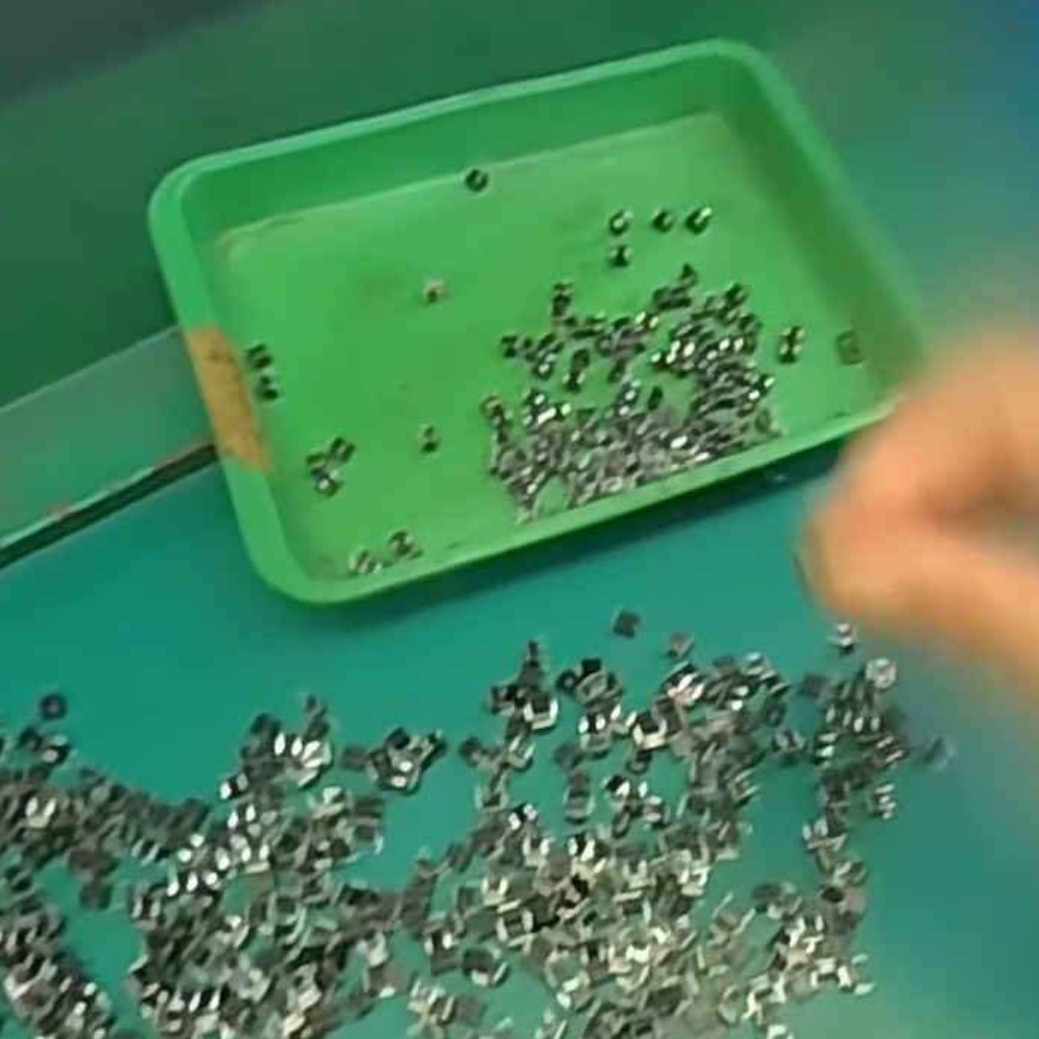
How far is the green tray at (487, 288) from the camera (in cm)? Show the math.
Endpoints: (202, 403), (853, 201)
True span ~ 21.5 cm
Span in pixels = sqrt((853 - 202)**2 + (403 - 201)**2) = 682 px
Focal length ~ 1180 px
Distance from the camera = focal length * true span / span in pixels = 1180 * 21.5 / 682 = 37.2 cm
